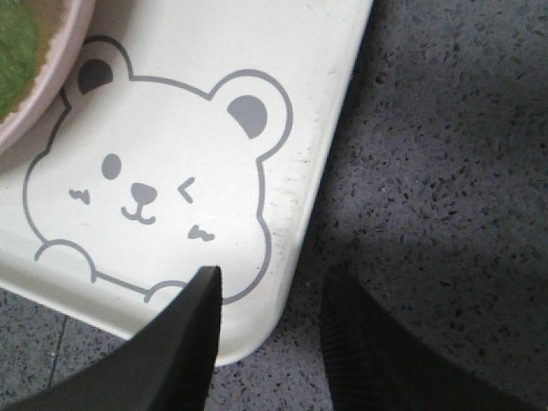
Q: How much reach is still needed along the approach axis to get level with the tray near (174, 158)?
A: Depth-wise, along the approach, the tray near (174, 158) lies in front of the fingers by 0.064 meters.
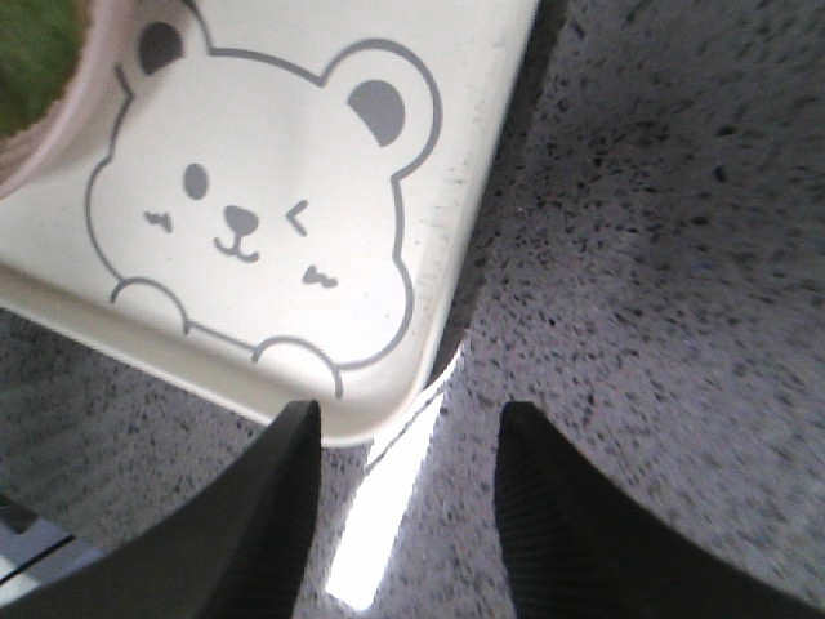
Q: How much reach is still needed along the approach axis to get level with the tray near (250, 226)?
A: Depth-wise, along the approach, the tray near (250, 226) lies in front of the fingers by 0.079 meters.
